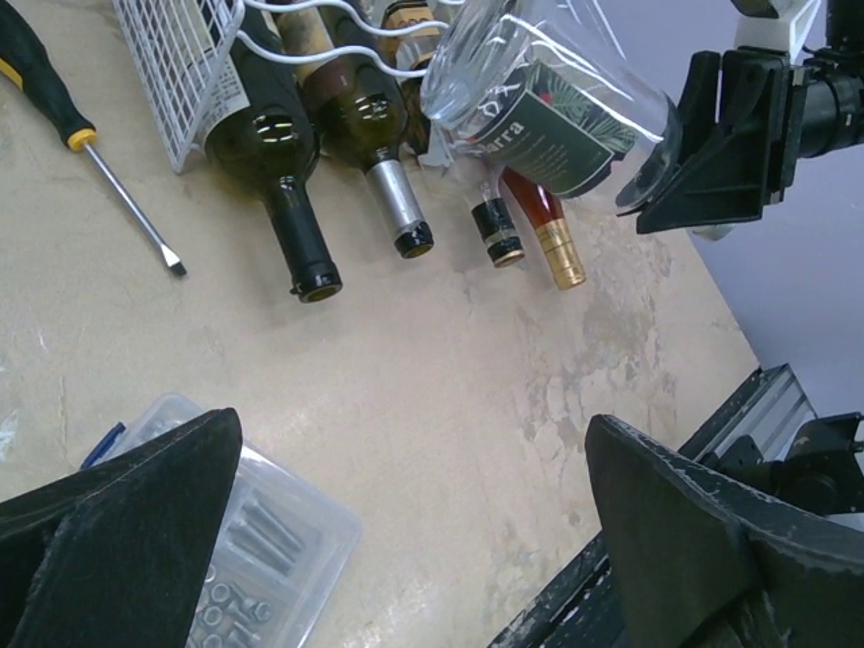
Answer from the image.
the wine bottle located at x=355, y=107 lateral side relative to the gripper = left
remaining end effector advance to the dark bottle located at x=259, y=145 = 24.5 cm
remaining end effector advance to the wine bottle located at x=355, y=107 = 32.4 cm
L/R of the dark bottle located at x=259, y=145 w.r.t. gripper = left
